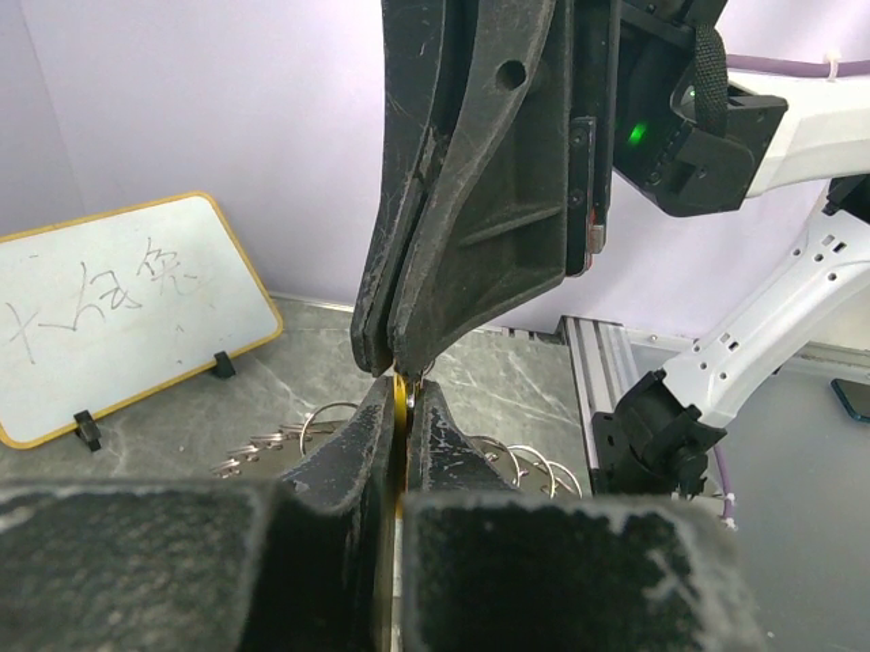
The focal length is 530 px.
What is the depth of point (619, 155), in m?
0.262
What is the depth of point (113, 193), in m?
0.736
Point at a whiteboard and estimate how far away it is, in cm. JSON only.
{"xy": [123, 302], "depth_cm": 57.9}
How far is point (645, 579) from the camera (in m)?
0.031
